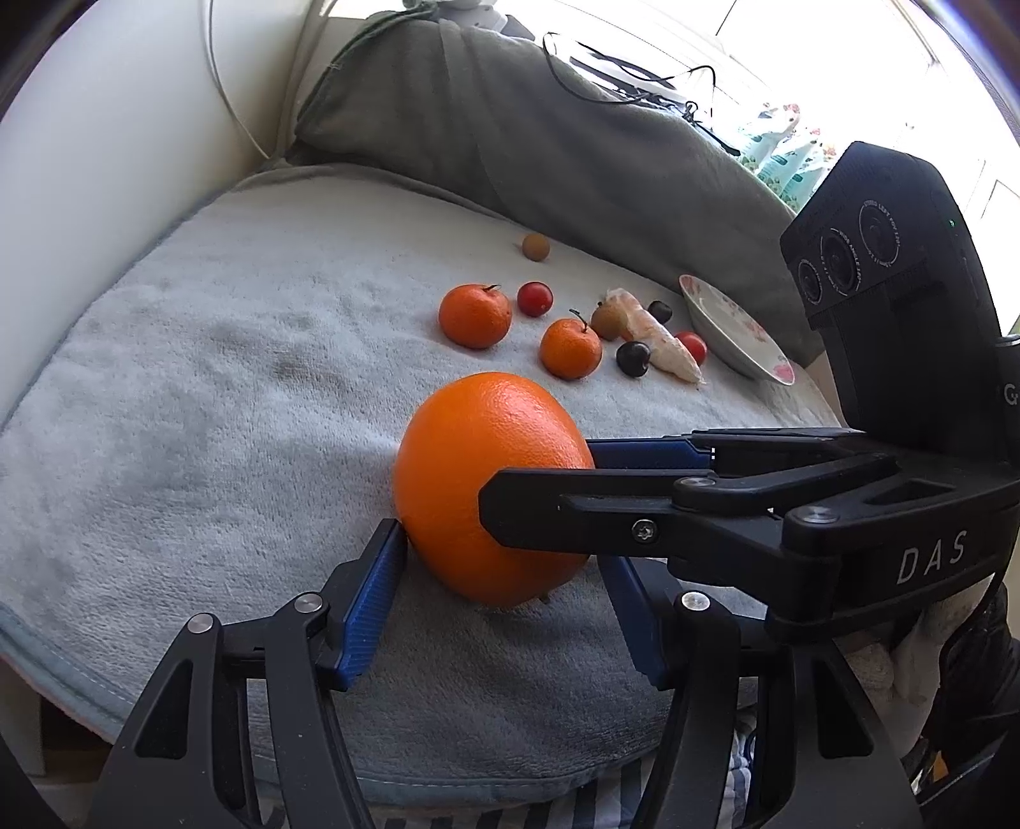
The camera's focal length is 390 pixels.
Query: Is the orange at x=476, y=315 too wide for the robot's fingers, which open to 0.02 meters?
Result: Yes
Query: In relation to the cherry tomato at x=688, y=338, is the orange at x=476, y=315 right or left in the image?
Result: Left
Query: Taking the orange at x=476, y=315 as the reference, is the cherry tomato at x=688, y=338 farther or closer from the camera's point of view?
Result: Farther
